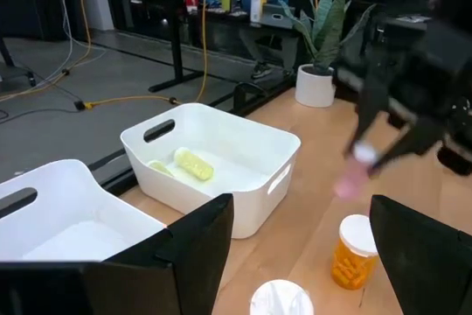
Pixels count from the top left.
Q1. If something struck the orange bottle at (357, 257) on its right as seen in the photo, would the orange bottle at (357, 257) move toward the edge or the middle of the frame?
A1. the middle

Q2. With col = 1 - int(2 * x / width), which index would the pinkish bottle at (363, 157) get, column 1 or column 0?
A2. column 0

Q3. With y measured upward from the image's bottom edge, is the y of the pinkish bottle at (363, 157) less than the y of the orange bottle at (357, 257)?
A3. no

